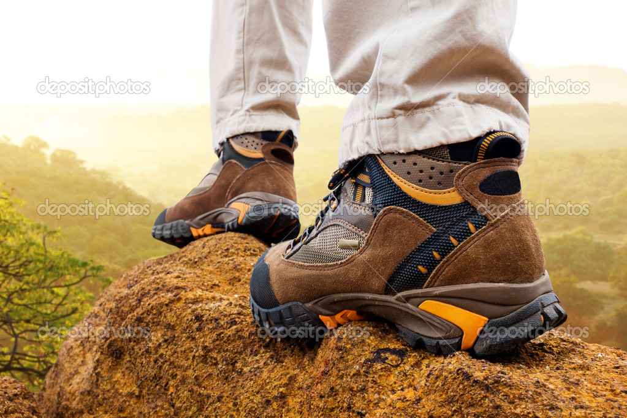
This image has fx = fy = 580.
Compute the real length of the boot sole at (433, 315).
Approximately 10.9 inches.
